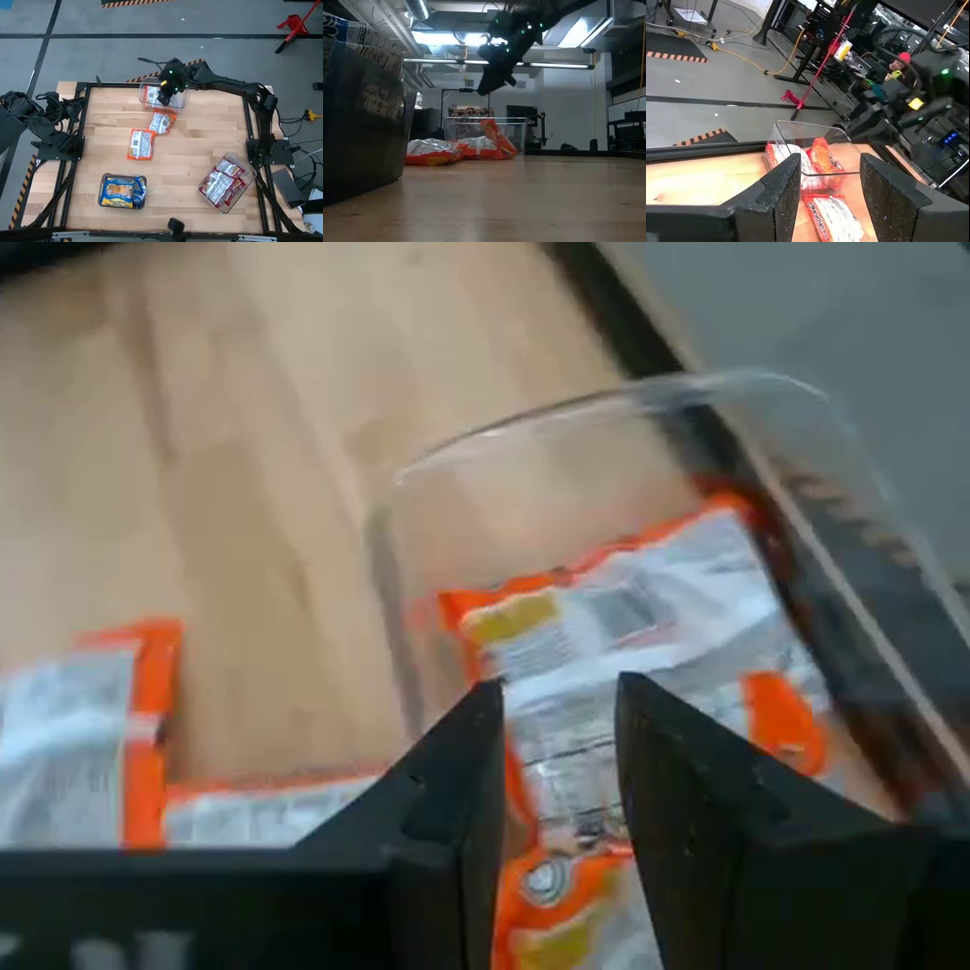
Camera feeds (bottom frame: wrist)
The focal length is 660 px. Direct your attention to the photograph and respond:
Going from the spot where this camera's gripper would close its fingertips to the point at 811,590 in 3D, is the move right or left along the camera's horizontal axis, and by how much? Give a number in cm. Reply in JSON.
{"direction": "right", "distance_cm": 12.0}

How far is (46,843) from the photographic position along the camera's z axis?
23.9 cm

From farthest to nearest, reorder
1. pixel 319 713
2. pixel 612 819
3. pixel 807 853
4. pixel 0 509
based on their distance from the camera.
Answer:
pixel 0 509
pixel 319 713
pixel 612 819
pixel 807 853

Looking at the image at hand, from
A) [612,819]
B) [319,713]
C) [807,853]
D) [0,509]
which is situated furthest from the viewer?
[0,509]

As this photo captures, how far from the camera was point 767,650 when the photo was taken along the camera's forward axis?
242 millimetres

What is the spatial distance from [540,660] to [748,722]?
0.080 metres

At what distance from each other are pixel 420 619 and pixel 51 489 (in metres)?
0.212

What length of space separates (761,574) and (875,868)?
0.217m

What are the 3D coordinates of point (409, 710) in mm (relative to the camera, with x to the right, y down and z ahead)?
(-33, 45, 283)

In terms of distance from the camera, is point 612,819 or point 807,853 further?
point 612,819

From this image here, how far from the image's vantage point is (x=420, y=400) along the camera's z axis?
0.339 meters

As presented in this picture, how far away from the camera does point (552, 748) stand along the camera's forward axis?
0.244 meters

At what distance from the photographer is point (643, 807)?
8.9cm

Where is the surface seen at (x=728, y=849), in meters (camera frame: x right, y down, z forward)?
(0.024, 0.024, 0.065)

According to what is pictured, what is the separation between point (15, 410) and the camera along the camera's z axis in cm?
35.9

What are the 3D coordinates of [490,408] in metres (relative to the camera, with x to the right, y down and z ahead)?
(0.003, -0.101, 0.334)

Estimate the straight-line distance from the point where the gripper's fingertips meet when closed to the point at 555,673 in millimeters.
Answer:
147

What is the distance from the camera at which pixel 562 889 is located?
0.228m

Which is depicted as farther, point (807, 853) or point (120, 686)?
point (120, 686)

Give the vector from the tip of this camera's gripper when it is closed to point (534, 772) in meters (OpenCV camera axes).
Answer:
(0.008, 0.043, 0.132)

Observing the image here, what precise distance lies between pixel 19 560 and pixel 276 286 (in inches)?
8.05

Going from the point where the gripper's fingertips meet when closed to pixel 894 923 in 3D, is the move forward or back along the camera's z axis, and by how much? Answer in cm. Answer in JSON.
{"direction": "back", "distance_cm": 6.6}

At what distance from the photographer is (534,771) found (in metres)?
0.242

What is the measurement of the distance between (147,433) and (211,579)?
0.323ft

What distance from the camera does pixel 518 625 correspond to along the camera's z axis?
26.4cm

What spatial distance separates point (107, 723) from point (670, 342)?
0.301 m
